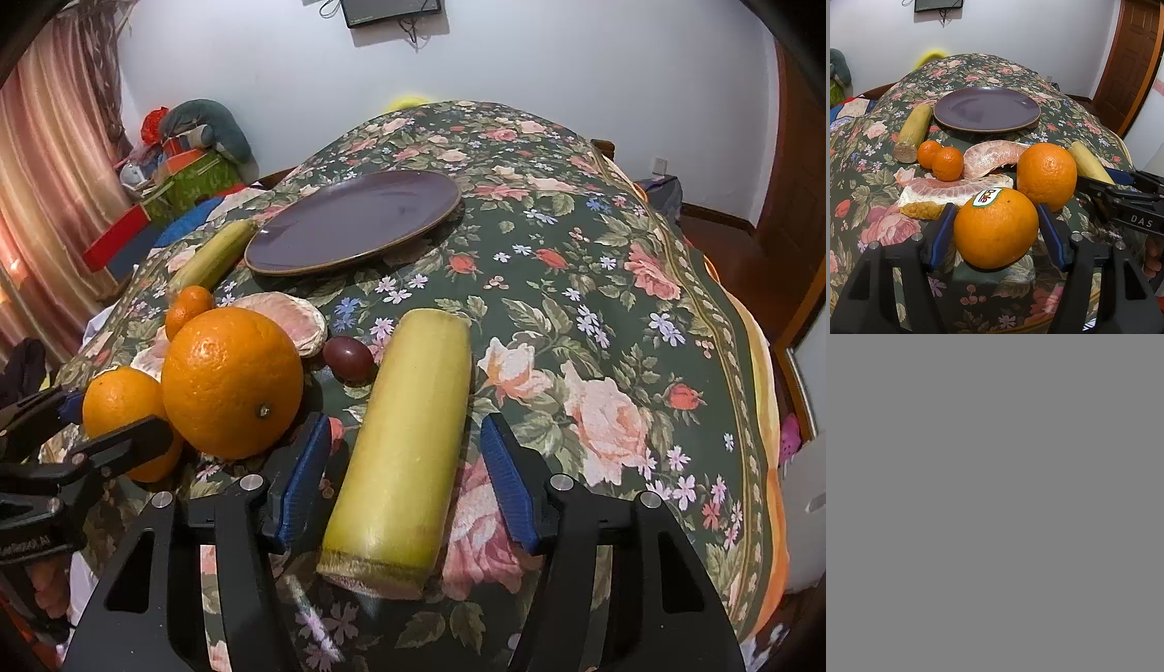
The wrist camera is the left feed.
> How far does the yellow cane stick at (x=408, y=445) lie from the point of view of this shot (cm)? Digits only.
9.4
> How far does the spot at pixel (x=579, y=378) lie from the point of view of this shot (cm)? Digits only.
13.2
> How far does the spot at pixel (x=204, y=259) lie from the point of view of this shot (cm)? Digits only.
23.6
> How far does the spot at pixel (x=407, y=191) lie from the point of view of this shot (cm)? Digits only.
28.1
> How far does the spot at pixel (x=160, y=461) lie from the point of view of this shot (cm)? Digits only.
11.1
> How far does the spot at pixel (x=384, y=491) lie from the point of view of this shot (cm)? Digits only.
8.5
